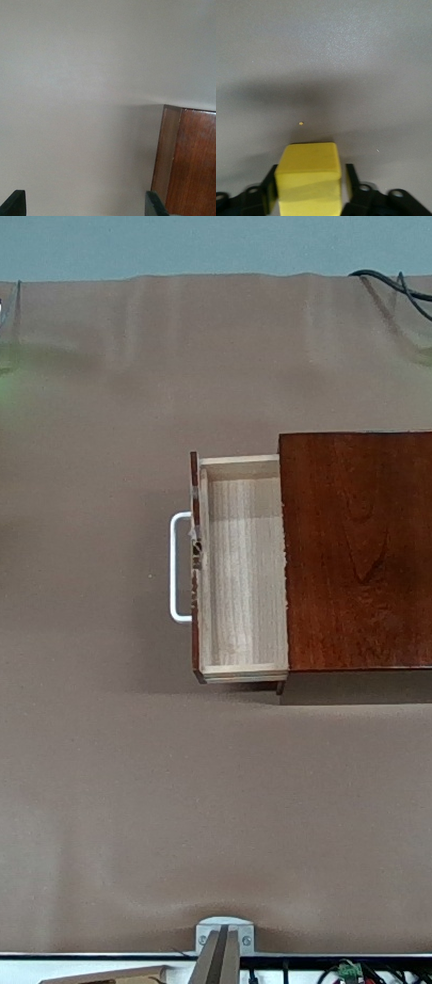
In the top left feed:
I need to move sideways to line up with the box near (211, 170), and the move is 26 cm to the right.
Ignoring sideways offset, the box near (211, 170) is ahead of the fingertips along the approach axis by 27 cm.
